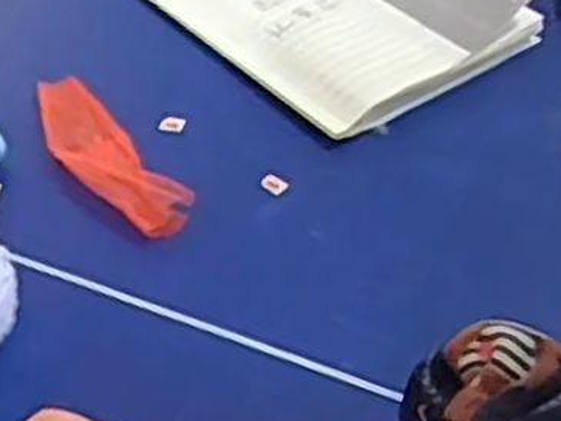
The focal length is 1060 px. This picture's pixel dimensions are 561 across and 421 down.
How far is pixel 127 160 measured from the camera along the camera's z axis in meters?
0.519

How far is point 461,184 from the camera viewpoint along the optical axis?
0.519m

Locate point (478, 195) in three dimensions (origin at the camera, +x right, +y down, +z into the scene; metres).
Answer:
(0.091, -0.007, 0.516)

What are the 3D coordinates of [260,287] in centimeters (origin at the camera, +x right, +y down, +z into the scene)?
(-1.0, 3.3, 46.6)

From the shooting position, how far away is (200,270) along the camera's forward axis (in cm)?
47.2

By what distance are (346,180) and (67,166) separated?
0.451 feet

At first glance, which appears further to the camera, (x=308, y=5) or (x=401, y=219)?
(x=308, y=5)

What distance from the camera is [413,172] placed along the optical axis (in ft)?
1.707

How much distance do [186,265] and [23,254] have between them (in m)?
0.077

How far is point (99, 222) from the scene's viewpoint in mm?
491

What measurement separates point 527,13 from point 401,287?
0.618 feet

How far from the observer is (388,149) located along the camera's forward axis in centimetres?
52.9

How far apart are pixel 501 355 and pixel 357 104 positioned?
22.4cm

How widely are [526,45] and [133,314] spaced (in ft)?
0.882

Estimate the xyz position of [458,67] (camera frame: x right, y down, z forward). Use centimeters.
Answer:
(8.8, -7.2, 55.6)

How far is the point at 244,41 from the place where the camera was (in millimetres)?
581

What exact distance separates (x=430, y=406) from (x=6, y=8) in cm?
41.8

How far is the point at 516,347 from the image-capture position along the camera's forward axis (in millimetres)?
346

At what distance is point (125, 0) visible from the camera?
640 millimetres
